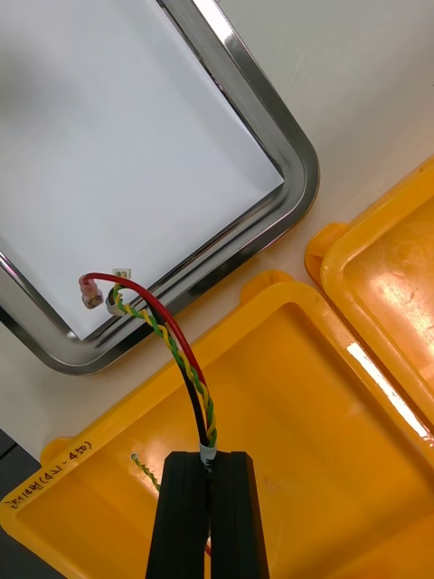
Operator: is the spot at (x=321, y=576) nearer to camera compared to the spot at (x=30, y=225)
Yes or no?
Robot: no
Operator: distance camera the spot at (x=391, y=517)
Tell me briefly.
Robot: The distance from the camera to the spot at (x=391, y=517) is 367 mm.
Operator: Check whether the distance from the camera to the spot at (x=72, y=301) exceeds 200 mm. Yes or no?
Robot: yes
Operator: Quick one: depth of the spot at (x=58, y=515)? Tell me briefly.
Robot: From the lens, the spot at (x=58, y=515) is about 307 mm away.
